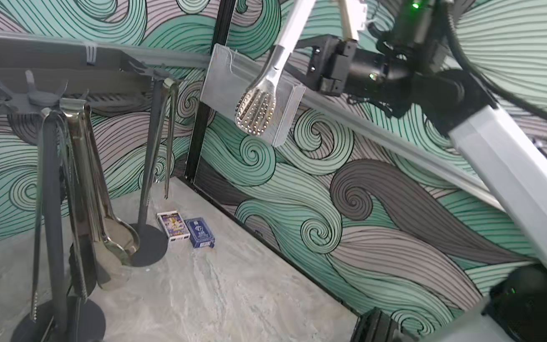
The camera's distance to the spot at pixel <92, 248> comes out to 339 millimeters.
In camera coordinates, the spot at pixel <435, 111> has a depth of 371 millimeters.
Along the depth axis, the spot at pixel <99, 11> lies beyond the spot at pixel <30, 29> by 76 millimeters.
The scene depth at the spot at pixel <364, 220> is 772 millimeters.
The image puts the spot at pixel <355, 250> at a depth of 800 millimeters.
From where the picture was taken, the spot at pixel <112, 121> is about 693 millimeters away.
